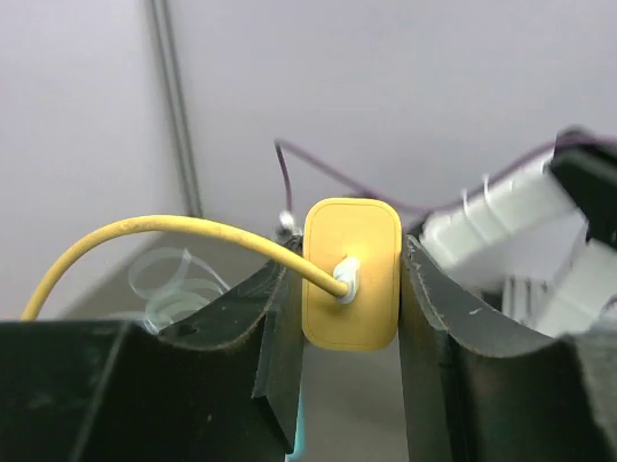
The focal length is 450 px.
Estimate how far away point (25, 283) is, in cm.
70.9
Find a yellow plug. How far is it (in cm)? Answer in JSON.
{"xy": [354, 236], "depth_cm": 12.6}
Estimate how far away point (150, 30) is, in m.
0.861
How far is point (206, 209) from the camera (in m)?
1.090
